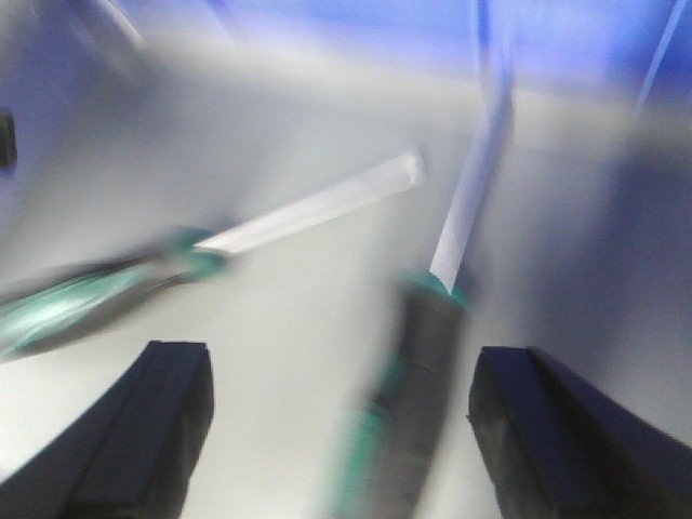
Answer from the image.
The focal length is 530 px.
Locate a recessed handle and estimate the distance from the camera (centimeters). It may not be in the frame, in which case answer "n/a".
n/a

What's the depth to the screwdriver handle at pixel x=416, y=389? A rough figure will do. Use a full sentence. It may not be in the frame, in which case answer "n/a".
The estimated depth of the screwdriver handle at pixel x=416, y=389 from the camera is 21 cm.

